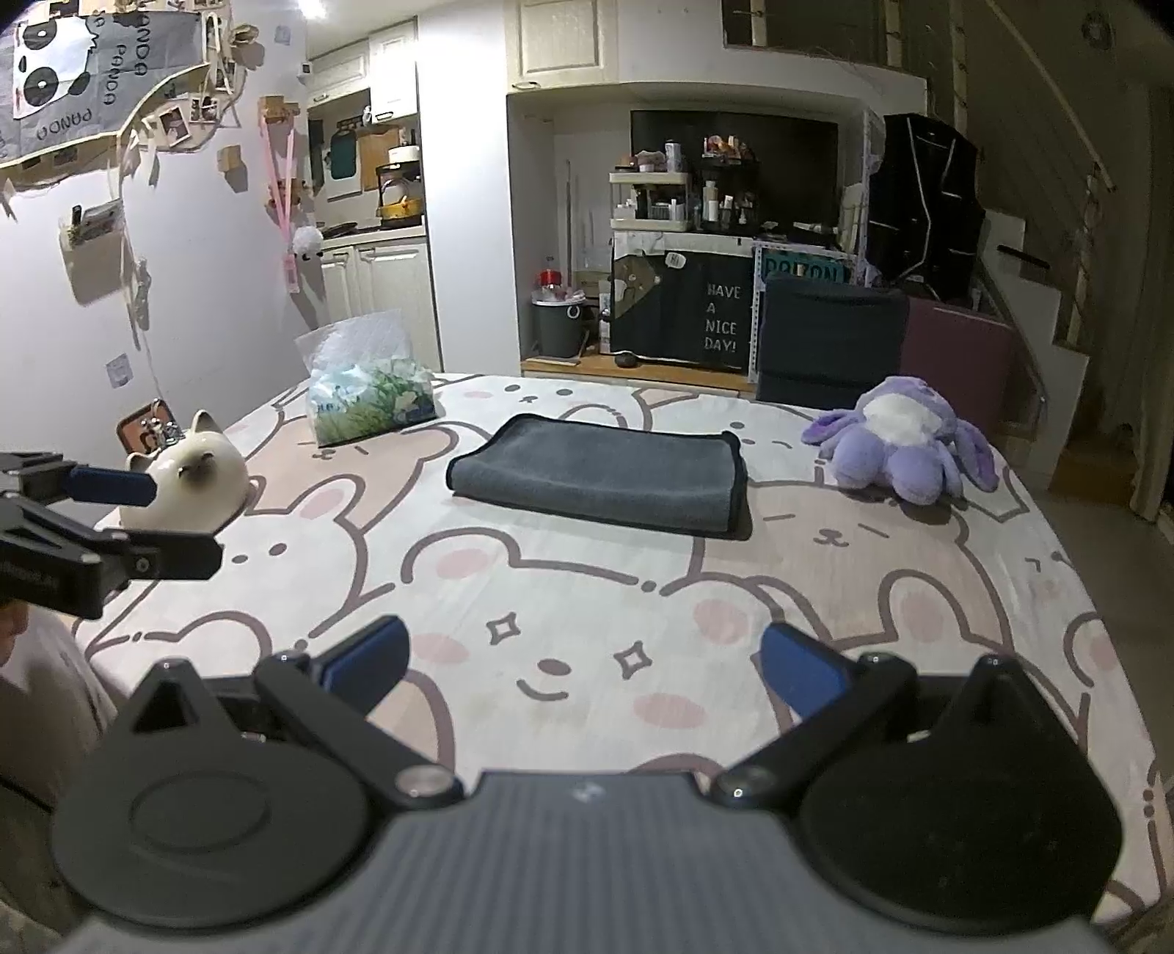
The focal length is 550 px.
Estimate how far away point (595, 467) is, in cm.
58.9
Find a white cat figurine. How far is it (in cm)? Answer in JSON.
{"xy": [202, 475], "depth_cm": 49.6}
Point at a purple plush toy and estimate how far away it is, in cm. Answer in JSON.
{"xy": [890, 442], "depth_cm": 52.4}
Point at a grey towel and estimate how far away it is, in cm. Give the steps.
Pixel: (572, 468)
Edges: (453, 460), (744, 486)
Size in the image = √((744 − 453)² + (486 − 460)²) = 292 px
Real size ≈ 30.6 cm
Depth = focal length × real size ÷ size in the image = 550 × 30.6 ÷ 292 = 57.6 cm
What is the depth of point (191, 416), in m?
0.949
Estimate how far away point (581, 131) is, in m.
2.193
